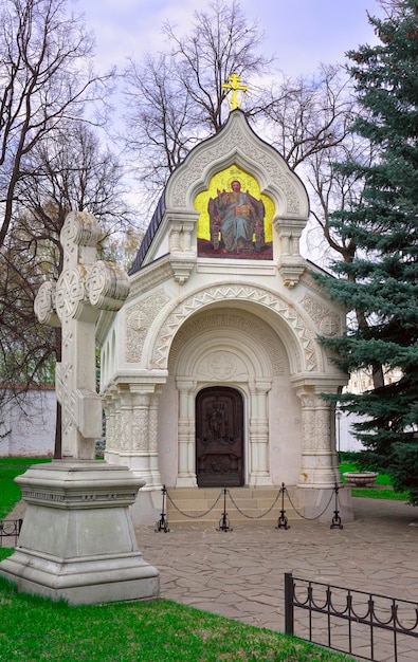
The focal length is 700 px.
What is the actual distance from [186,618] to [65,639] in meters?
1.13

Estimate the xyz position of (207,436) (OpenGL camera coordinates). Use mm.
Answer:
(-24, -2352, -15703)

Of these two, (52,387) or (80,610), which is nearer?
(80,610)

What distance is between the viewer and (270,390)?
15.8 m

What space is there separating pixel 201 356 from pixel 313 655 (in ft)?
35.9

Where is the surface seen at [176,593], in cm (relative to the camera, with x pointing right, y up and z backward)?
(-35, -280, -749)

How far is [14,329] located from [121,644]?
1366cm

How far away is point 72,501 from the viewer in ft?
20.7

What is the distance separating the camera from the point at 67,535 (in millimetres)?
6258

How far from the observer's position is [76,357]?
6.97 m

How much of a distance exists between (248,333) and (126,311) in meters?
3.13

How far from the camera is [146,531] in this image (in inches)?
505

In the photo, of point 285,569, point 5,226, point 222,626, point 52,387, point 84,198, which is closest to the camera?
point 222,626

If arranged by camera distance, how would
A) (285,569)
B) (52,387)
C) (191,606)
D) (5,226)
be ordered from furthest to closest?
(52,387) > (5,226) > (285,569) > (191,606)

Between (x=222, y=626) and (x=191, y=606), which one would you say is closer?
(x=222, y=626)

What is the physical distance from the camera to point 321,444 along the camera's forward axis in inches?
589

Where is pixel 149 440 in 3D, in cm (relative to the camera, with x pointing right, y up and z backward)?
(-119, -221, -1416)

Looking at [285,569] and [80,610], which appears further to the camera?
[285,569]

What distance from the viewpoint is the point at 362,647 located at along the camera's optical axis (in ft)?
18.4

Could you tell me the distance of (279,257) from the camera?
49.5 ft

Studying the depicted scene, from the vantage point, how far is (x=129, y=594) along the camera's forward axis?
632cm

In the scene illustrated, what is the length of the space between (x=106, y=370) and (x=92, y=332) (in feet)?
34.9

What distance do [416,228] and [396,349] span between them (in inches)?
107
